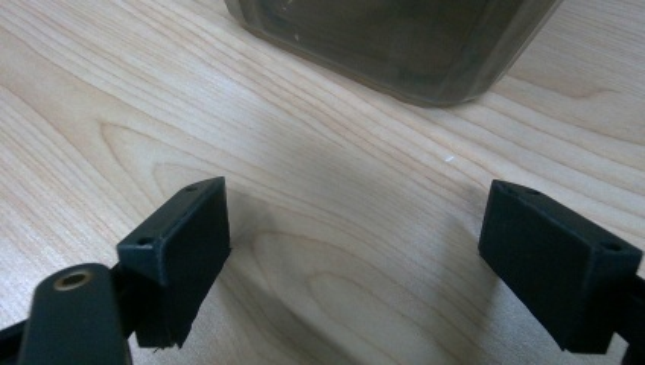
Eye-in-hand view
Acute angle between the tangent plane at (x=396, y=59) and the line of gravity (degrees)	2
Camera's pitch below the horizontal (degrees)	62
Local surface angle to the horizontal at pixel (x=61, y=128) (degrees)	0
